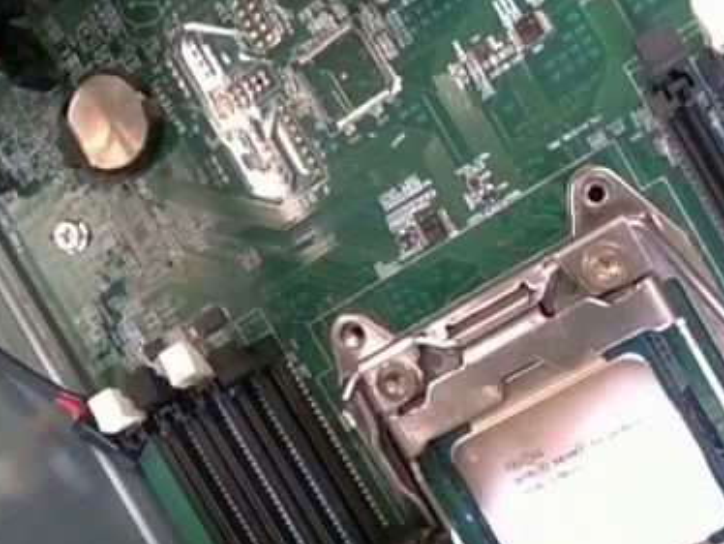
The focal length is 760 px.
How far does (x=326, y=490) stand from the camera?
0.16m

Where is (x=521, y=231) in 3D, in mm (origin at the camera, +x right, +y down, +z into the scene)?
(31, -8, 151)

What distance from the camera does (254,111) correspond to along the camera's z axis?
0.16 meters

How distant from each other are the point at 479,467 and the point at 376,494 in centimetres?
2.6

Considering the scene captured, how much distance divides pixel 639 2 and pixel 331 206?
0.226 feet

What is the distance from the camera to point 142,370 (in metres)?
0.15

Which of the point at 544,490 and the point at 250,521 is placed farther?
the point at 250,521

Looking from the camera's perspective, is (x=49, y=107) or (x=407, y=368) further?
(x=49, y=107)

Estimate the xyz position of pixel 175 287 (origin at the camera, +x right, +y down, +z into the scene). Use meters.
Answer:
(-0.042, 0.004, 0.172)

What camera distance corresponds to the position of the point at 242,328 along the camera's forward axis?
0.553 feet

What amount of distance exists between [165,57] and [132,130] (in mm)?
17

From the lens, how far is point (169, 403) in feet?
0.52

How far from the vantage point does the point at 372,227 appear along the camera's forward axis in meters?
0.16

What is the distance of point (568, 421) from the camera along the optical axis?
144 mm

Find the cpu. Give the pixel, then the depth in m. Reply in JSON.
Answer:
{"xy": [604, 477], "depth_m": 0.143}

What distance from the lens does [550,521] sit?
5.75 inches
